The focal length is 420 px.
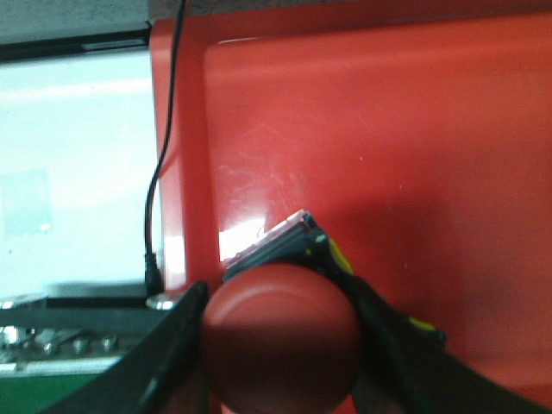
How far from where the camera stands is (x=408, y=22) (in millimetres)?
254

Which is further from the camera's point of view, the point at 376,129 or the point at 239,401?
the point at 376,129

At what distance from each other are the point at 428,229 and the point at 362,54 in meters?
0.112

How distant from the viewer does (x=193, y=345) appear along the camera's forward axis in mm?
88

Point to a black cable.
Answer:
(148, 212)

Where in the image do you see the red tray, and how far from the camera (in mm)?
(388, 129), 255 mm

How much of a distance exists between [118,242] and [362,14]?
0.196 m

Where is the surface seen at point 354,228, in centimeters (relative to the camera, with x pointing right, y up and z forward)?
(4.8, -1.9, 25.3)

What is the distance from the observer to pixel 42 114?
0.270 m

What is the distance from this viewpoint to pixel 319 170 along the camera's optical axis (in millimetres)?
256

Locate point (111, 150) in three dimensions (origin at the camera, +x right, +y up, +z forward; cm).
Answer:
(-10.1, 2.9, 26.6)

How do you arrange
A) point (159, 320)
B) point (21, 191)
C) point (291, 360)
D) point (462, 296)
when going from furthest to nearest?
1. point (21, 191)
2. point (462, 296)
3. point (159, 320)
4. point (291, 360)

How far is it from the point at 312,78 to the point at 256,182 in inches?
2.84

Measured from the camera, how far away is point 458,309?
247 mm

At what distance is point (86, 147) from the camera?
267mm

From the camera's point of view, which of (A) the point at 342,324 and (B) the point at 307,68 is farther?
(B) the point at 307,68

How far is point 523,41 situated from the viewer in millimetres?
253

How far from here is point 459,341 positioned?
0.245 m

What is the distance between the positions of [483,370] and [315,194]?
138 mm
